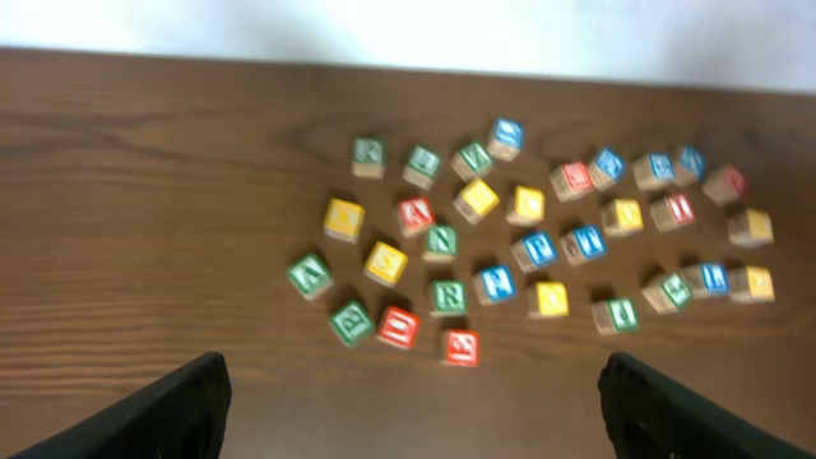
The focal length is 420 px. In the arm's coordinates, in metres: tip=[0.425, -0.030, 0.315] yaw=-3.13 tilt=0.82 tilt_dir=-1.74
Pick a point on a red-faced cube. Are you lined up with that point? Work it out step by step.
Red-faced cube: at (398, 332)
Spot straight below the gripper: (345, 379)
Offset right in the image ≈ 0.045 m
Offset up in the image ≈ 0.042 m
Image right, in the arm's axes = (cos(yaw), sin(yaw)) = (cos(-3.13), sin(-3.13)) = (-1.000, -0.012)
Image up, in the arm's axes = (-sin(yaw), cos(yaw)) = (0.012, -1.000)
Move = offset right × image right + offset up × image up = 0.045 × (-1.000, -0.012) + 0.042 × (0.012, -1.000) = (-0.044, -0.043) m
Target = tip + move = (0.425, -0.030) + (-0.044, -0.043) = (0.381, -0.073) m
Length of the move = √((-0.044)² + (-0.043)²) = 0.062 m
Lined up (within 0.02 m)? 0.062 ≥ 0.02, so no
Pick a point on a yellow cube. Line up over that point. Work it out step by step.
Yellow cube: at (386, 262)
Spot straight below the gripper: (345, 379)
Offset right in the image ≈ 0.032 m
Offset up in the image ≈ 0.108 m
Image right, in the arm's axes = (cos(yaw), sin(yaw)) = (cos(-3.13), sin(-3.13)) = (-1.000, -0.012)
Image up, in the arm's axes = (-sin(yaw), cos(yaw)) = (0.012, -1.000)
Move = offset right × image right + offset up × image up = 0.032 × (-1.000, -0.012) + 0.108 × (0.012, -1.000) = (-0.031, -0.108) m
Target = tip + move = (0.425, -0.030) + (-0.031, -0.108) = (0.394, -0.138) m
Length of the move = √((-0.031)² + (-0.108)²) = 0.112 m
Already lined up (within 0.02 m)? 0.112 ≥ 0.02, so no
